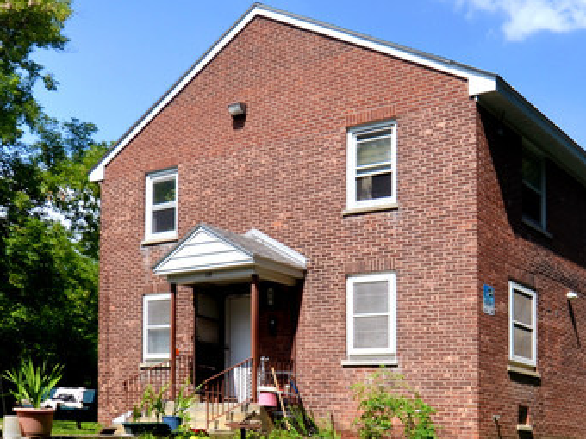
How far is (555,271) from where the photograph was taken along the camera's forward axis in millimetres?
17321

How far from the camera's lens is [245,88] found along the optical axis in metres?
18.3

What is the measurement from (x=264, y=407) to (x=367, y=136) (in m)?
5.18

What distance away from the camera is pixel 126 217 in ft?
65.6

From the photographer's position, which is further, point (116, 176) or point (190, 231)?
point (116, 176)

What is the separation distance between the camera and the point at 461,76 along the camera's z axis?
48.8ft

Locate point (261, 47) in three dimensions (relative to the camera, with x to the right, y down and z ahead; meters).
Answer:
(-0.64, -3.53, 18.27)

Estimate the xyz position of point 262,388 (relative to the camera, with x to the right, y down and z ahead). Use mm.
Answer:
(-523, 2960, 15455)

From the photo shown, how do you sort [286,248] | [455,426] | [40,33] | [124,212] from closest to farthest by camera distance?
[455,426] < [286,248] < [124,212] < [40,33]

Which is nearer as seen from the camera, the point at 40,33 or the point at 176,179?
the point at 176,179

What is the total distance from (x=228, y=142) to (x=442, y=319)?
20.8 ft

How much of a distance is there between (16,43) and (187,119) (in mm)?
16087

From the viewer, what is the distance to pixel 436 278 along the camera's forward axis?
1459cm

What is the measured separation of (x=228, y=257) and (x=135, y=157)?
5494mm

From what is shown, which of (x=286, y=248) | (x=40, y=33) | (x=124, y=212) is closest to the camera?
(x=286, y=248)

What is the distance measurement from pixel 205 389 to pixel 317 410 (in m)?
2.40

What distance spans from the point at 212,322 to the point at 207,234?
7.82ft

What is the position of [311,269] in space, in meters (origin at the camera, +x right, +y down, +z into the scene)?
(0.34, 0.92, 16.20)

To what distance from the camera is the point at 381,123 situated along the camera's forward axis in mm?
15899

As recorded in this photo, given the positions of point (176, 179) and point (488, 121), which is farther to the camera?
point (176, 179)

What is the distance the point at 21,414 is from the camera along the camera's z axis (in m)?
14.1

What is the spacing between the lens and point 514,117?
15.7 m

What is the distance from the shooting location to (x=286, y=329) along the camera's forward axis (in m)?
16.4
